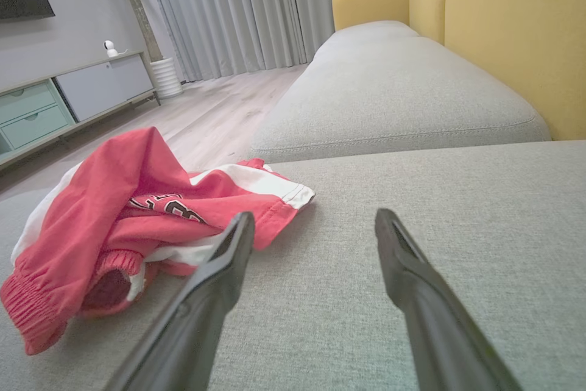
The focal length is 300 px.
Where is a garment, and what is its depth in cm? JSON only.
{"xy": [130, 219], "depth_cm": 19.9}
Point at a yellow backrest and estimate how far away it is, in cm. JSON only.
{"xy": [574, 21], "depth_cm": 44.2}
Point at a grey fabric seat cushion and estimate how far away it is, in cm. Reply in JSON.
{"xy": [387, 94], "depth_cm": 59.6}
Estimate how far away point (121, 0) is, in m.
2.803
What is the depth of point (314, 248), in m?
0.226
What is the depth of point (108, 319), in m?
0.203
